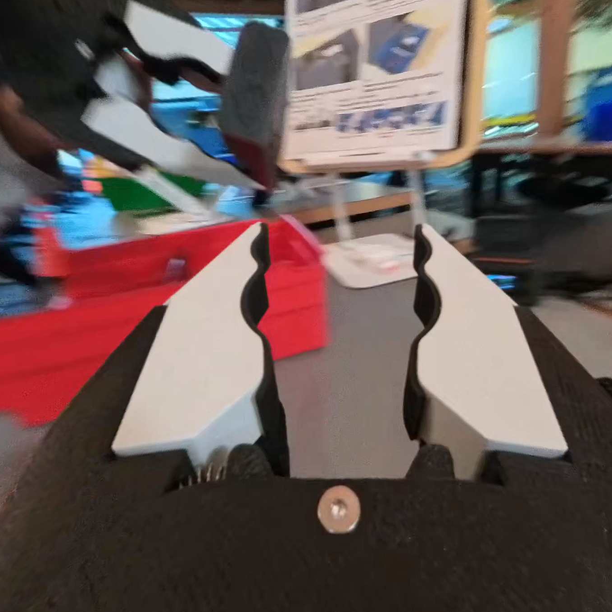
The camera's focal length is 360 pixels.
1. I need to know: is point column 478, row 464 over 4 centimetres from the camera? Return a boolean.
True
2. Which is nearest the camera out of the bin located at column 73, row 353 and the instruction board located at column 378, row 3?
The bin.
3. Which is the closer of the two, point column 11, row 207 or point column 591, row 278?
Point column 11, row 207.
